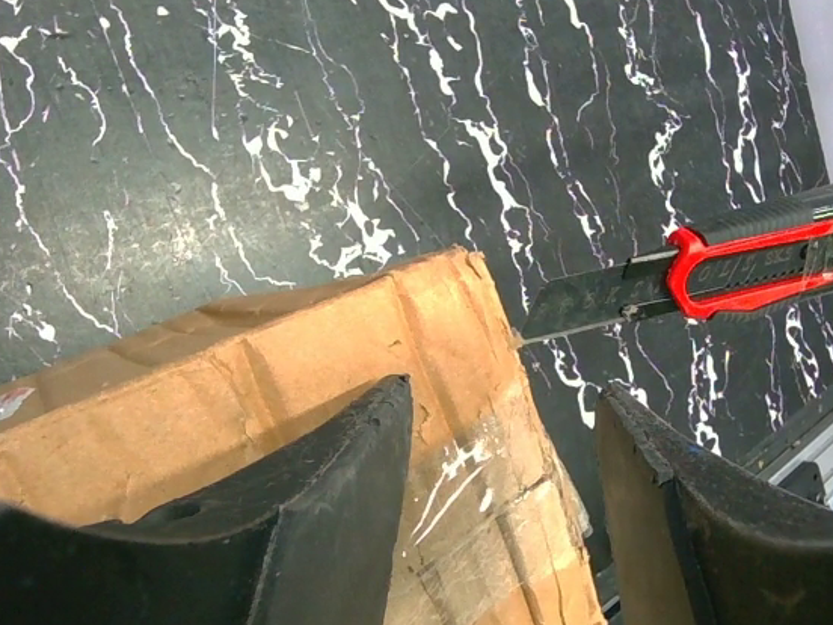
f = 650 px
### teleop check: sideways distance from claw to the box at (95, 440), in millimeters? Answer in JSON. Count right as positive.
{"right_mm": -77}

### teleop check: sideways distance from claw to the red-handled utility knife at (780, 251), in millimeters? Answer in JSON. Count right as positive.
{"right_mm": 80}

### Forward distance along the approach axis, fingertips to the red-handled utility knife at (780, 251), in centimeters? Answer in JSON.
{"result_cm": 5.1}

